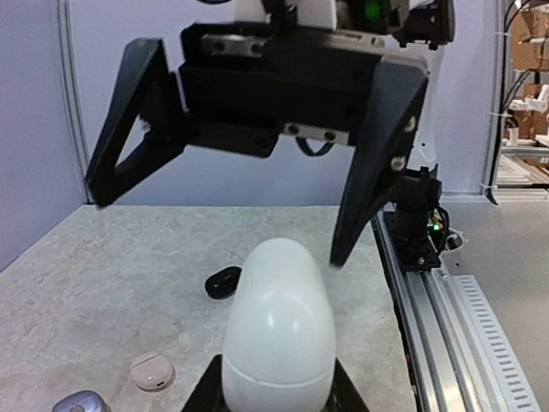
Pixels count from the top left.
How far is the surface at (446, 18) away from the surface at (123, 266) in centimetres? 64.1
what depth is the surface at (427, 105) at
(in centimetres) 47.3
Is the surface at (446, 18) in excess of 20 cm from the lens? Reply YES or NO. YES
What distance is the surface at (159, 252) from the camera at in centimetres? 62.3
